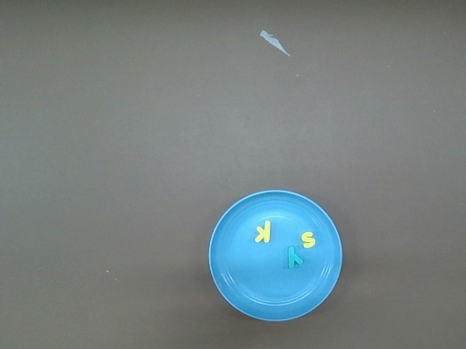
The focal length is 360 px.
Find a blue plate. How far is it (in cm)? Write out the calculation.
Position in the image: (275, 249)
Endpoints: (216, 285), (335, 225)
Size in the image = sqrt((335 - 216)^2 + (285 - 225)^2) = 133 px
Actual size ≈ 19.7 cm
Depth = focal length * actual size / size in the image = 360 * 19.7 / 133 = 53.3 cm
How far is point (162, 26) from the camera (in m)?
0.52
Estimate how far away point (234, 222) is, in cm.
53.6
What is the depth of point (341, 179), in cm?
54.4
